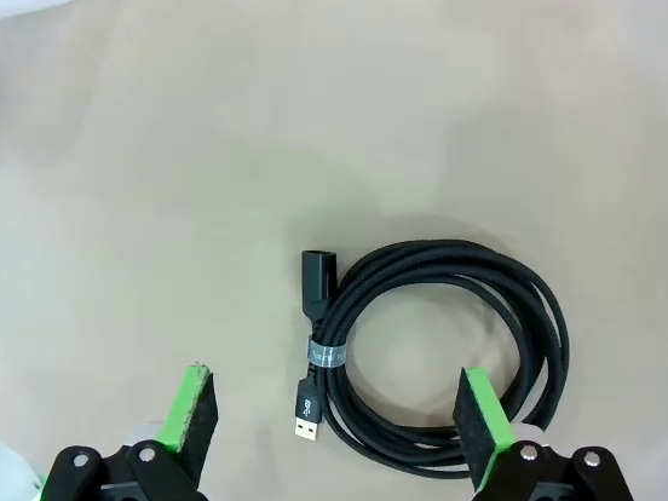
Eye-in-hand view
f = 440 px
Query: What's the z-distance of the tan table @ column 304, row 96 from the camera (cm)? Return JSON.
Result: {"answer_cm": 20.2}
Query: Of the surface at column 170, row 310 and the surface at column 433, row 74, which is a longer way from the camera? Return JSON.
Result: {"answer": "surface at column 170, row 310"}
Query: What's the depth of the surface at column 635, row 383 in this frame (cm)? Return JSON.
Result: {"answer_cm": 19.8}
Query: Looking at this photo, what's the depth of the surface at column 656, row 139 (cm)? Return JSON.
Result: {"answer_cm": 17.7}
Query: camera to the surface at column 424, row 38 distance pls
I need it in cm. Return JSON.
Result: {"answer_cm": 18.9}
